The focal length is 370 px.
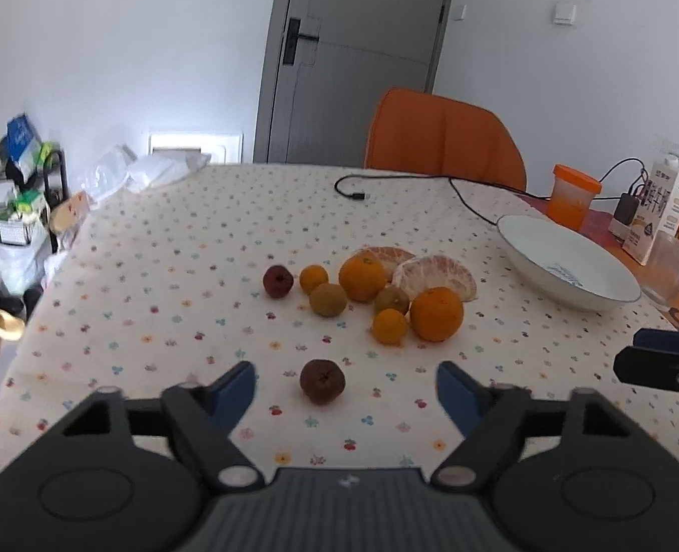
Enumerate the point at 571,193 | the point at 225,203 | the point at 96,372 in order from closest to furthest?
1. the point at 96,372
2. the point at 225,203
3. the point at 571,193

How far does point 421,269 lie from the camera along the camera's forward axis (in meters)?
0.329

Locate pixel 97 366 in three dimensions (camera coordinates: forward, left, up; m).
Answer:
(0.199, 0.157, -0.058)

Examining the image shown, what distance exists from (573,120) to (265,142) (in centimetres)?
137.4

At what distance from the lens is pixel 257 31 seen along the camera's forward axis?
1.435 m

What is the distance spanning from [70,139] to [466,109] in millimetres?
1761

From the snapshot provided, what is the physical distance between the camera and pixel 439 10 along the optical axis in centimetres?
155.8

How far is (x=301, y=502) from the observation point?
0.053 m

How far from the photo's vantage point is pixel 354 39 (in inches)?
61.50

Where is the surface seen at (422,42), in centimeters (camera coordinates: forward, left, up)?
(164.9, -42.9, 122.6)

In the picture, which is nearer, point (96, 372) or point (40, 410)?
point (40, 410)

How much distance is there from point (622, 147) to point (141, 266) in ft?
3.980

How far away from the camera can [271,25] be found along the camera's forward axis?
4.648ft

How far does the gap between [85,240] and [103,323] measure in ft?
0.463

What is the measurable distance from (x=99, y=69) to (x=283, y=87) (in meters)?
0.921

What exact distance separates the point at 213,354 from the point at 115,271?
13.8 cm

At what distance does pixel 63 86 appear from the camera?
1.245 metres

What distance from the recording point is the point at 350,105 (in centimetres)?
174.8

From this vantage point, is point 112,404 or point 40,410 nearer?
point 112,404

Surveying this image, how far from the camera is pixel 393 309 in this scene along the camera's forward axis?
0.270 meters

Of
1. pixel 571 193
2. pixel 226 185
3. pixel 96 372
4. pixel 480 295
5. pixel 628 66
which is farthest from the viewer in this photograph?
pixel 628 66

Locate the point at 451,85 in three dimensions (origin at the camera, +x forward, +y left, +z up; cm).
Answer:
(162.9, -55.4, 95.2)
